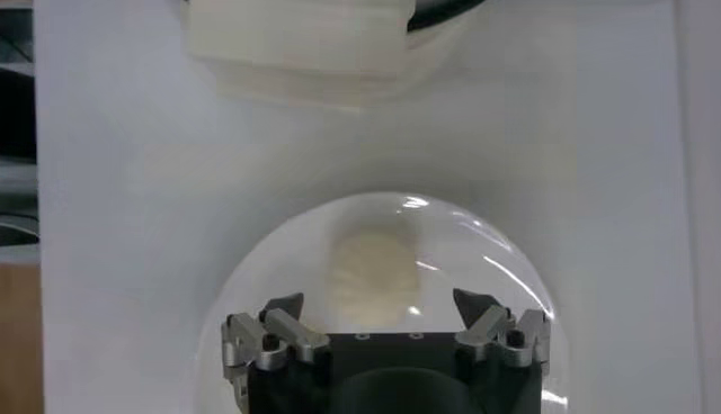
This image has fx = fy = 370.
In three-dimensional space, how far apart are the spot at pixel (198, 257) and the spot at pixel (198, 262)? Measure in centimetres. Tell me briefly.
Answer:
They're about 0.5 cm apart.
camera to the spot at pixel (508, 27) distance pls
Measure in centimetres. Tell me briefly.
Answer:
About 34.9 cm.
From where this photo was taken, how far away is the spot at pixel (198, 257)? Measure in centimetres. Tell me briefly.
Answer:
It's roughly 31.3 cm from the lens.
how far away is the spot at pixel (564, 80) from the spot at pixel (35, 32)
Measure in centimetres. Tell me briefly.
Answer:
Best guess: 47.2 cm.
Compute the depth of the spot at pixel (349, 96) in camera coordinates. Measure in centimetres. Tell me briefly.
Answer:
Looks like 33.2 cm.
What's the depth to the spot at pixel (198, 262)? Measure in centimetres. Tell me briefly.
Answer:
31.3 cm.
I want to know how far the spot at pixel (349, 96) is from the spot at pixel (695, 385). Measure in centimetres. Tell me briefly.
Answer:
Close to 42.9 cm.
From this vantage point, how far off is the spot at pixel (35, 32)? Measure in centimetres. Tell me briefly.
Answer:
The spot at pixel (35, 32) sits about 31.1 cm away.
